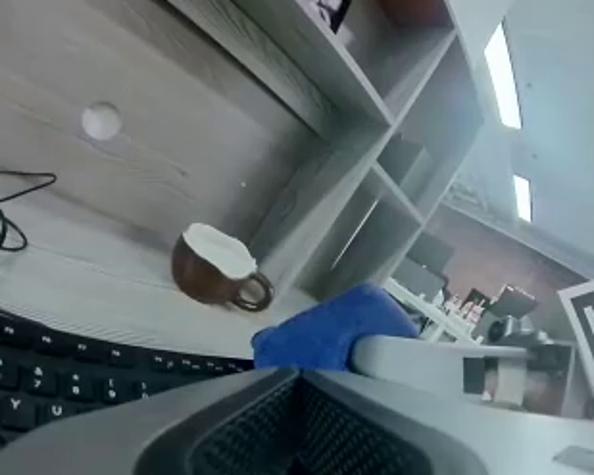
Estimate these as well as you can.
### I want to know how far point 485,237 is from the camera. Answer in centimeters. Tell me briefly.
The depth of point 485,237 is 483.1 cm.

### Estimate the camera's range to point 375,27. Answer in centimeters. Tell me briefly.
The camera depth at point 375,27 is 44.7 cm.

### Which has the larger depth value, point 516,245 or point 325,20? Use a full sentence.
Between point 325,20 and point 516,245, the one that lies farther from the camera is point 516,245.

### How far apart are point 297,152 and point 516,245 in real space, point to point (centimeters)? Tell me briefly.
The distance separating point 297,152 and point 516,245 is roughly 556.6 cm.

